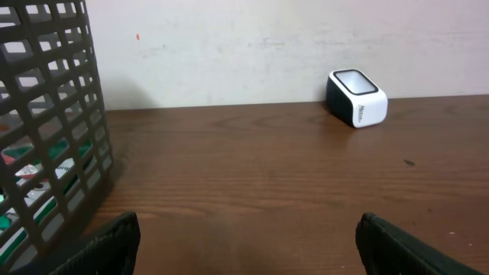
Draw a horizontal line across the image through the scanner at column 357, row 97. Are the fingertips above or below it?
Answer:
Below.
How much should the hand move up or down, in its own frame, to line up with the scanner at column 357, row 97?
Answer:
Down: 0.067 metres.
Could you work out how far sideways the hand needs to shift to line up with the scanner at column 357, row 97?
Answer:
Right: 0.212 metres.
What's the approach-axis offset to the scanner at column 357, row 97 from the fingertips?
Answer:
Approximately 0.388 metres.
